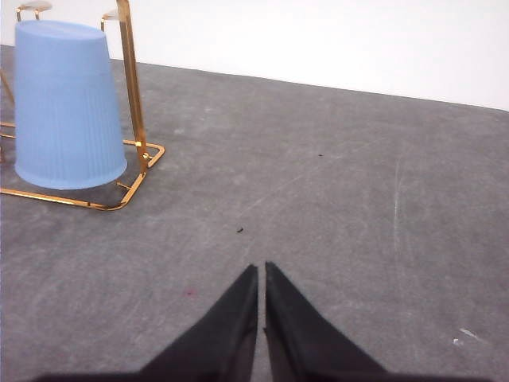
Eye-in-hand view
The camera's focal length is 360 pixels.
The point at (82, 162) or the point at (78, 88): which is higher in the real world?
The point at (78, 88).
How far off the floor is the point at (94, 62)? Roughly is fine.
Roughly 130 millimeters.
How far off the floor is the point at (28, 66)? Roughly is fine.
Roughly 128 millimeters.
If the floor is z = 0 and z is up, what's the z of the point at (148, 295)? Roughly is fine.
Roughly 0 millimeters.
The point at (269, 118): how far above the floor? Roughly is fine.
Roughly 0 millimeters.
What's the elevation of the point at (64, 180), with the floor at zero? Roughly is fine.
Roughly 49 millimeters.
